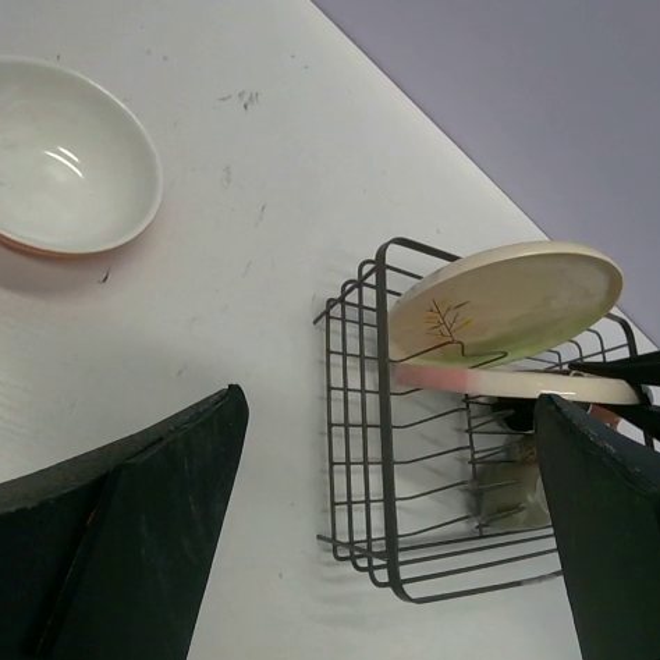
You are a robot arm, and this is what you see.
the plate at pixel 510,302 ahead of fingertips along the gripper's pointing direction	230 mm
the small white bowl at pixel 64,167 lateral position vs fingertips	218 mm left
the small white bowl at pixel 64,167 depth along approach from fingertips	219 mm
